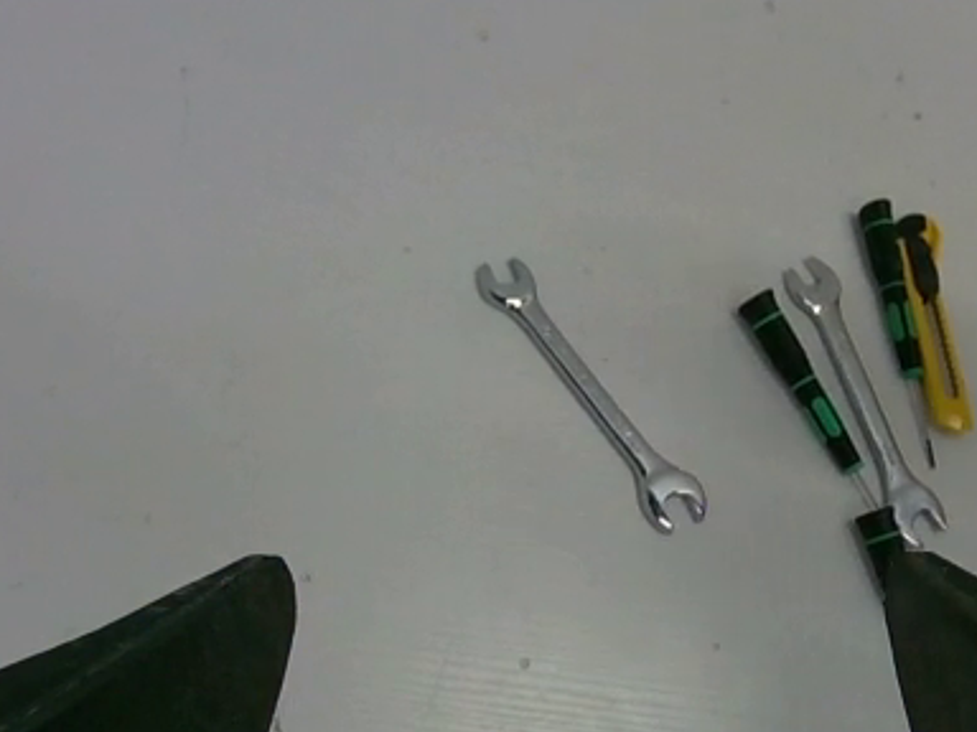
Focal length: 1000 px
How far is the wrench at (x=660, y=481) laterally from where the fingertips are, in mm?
Right 21 millimeters.
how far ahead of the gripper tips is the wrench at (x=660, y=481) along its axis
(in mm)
185 millimeters.
